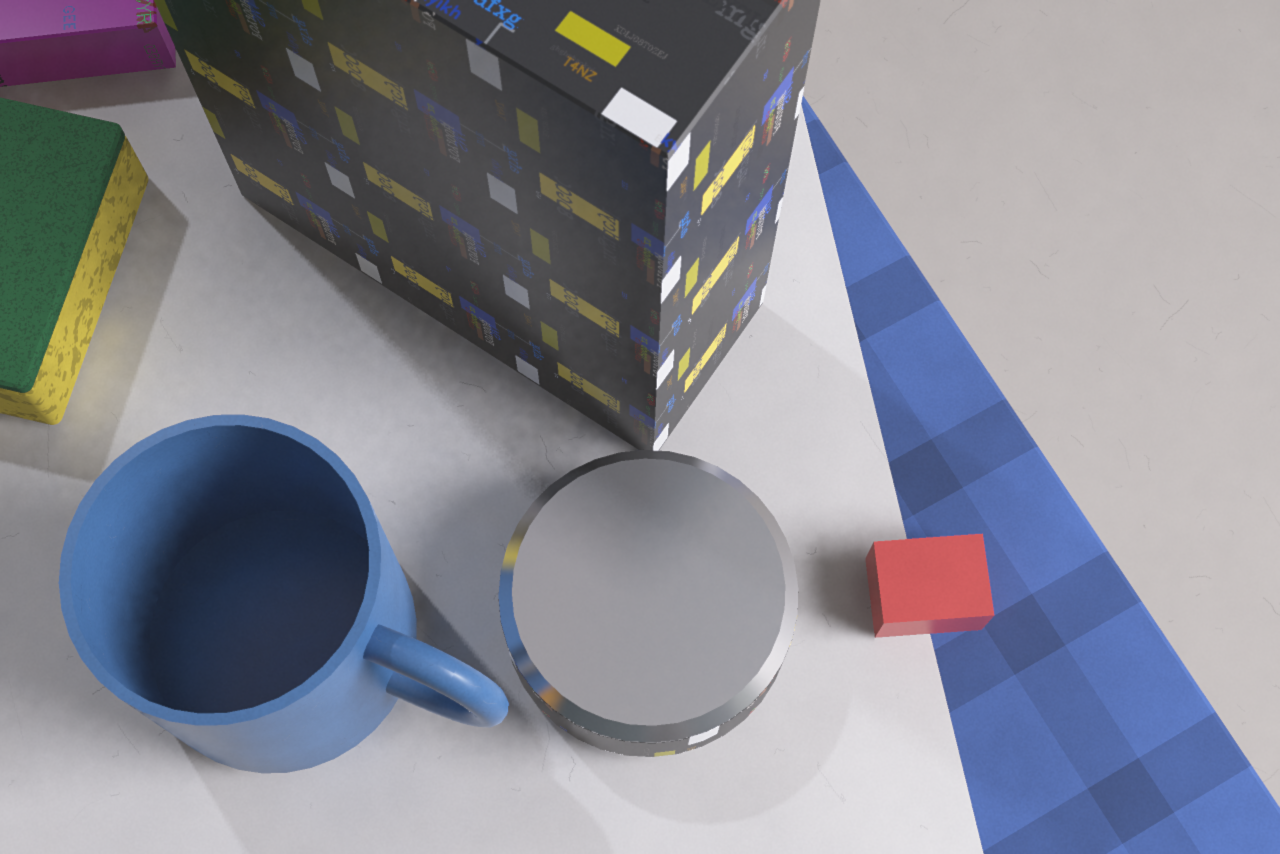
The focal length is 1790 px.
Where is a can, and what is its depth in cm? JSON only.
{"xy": [648, 602], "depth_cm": 50.2}
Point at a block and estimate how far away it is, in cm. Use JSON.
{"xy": [929, 585], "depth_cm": 52.0}
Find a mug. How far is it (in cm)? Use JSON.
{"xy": [251, 598], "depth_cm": 53.3}
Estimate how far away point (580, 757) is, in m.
0.522
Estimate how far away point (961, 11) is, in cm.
155.2
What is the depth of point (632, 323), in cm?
45.9
